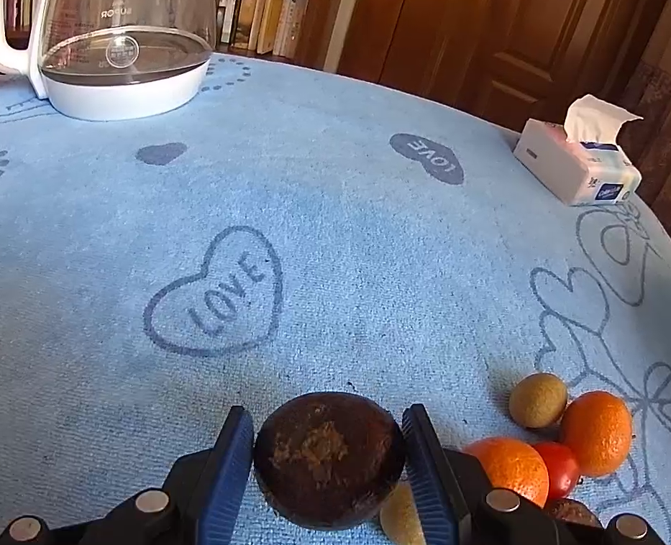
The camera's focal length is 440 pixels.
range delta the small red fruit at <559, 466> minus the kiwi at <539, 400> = -3 centimeters
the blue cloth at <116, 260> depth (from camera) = 19 centimeters
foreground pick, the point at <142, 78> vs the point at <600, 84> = the point at <142, 78>
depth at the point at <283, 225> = 24 centimeters
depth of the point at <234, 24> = 103 centimeters
